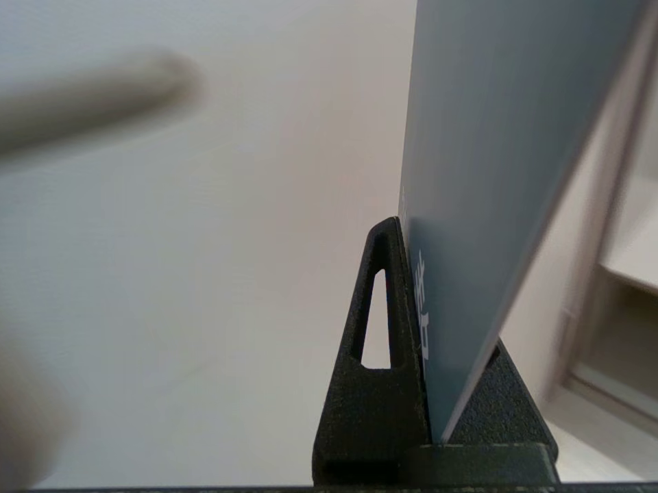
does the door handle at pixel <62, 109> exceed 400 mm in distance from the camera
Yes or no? No
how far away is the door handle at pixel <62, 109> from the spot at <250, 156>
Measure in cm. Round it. 9 cm
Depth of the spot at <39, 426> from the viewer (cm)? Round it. 21 cm
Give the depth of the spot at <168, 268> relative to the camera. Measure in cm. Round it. 23 cm
